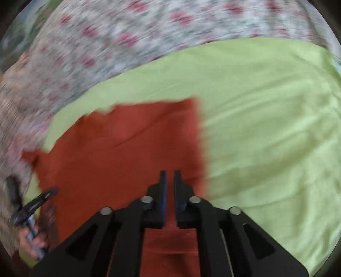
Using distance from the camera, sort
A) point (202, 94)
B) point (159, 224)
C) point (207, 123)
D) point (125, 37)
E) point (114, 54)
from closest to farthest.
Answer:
point (159, 224) < point (207, 123) < point (202, 94) < point (125, 37) < point (114, 54)

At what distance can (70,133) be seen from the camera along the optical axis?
1.031 ft

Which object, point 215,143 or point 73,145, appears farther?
point 73,145

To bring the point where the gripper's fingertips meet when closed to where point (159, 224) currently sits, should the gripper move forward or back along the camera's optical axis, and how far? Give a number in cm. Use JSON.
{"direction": "back", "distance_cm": 6.9}

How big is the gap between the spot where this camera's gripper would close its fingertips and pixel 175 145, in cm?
5.8

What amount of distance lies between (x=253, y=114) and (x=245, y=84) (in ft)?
0.23

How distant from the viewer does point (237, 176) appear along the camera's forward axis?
13.7cm

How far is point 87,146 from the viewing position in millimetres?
264

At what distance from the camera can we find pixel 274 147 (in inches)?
5.11

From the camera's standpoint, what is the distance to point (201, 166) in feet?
0.53

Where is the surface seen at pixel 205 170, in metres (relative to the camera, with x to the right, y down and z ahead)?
(0.046, 0.037, 0.158)

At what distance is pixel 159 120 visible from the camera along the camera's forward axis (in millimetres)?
212

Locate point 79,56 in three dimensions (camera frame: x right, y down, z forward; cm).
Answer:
(-28.0, -26.7, 27.7)

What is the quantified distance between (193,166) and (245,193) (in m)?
0.07

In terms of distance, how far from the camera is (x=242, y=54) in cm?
22.4

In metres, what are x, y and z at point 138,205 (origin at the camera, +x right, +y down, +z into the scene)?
(-0.018, 0.038, 0.069)

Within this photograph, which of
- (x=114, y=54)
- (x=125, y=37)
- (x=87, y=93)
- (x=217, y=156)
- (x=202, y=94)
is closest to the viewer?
(x=217, y=156)

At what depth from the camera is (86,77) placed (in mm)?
351

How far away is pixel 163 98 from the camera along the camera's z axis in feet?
0.85

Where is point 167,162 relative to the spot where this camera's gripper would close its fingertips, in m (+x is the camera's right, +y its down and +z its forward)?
(-0.003, -0.009, 0.035)

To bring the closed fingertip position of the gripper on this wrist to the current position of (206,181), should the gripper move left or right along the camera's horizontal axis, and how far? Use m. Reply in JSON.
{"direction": "right", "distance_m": 0.044}

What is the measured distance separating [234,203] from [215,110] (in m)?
0.14

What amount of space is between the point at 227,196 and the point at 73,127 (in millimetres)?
412

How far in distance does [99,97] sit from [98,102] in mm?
25

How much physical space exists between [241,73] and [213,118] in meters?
0.13

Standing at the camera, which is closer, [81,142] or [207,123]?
[207,123]

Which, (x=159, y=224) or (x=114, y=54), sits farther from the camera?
(x=114, y=54)
